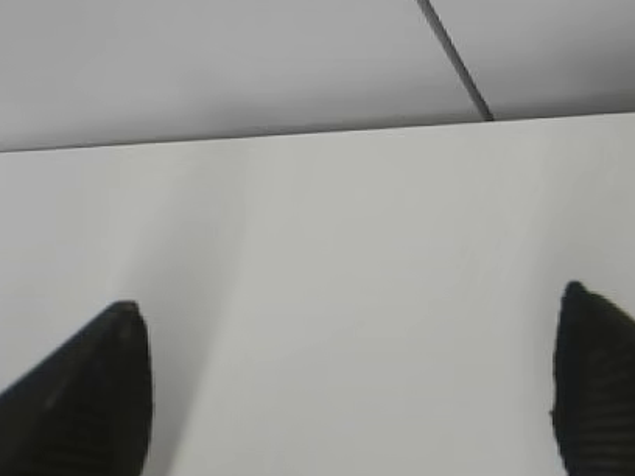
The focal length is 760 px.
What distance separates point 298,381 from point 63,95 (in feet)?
0.71

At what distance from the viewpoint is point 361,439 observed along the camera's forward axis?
0.28m

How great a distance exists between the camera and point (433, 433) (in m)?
0.27

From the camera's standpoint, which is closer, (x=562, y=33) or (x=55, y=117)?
(x=562, y=33)

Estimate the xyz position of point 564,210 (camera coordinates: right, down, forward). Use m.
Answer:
(0.092, -0.010, 0.281)

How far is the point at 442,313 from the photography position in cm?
28.9

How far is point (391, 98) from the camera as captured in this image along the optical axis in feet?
1.16

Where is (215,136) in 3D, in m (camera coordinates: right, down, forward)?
(-0.056, -0.057, 0.424)

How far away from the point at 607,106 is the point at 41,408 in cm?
28.8

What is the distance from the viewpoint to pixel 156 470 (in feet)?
1.07

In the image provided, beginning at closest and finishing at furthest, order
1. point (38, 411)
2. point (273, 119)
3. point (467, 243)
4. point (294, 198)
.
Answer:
point (38, 411) → point (467, 243) → point (294, 198) → point (273, 119)

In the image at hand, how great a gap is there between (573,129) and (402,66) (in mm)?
80

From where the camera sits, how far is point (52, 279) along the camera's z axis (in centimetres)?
41.1

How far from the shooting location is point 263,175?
14.44 inches

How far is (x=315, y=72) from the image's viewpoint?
0.35 metres

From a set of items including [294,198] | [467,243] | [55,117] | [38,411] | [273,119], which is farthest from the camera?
[55,117]

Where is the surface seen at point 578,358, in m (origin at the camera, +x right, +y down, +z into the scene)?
(0.037, 0.017, 0.108)

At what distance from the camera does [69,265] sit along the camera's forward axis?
40.9 centimetres

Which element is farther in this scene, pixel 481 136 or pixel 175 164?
pixel 175 164

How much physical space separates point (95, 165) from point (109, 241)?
5.7cm

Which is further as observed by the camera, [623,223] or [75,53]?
[75,53]

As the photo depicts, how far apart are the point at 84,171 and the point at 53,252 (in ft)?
0.16

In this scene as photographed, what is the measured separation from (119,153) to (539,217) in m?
0.24
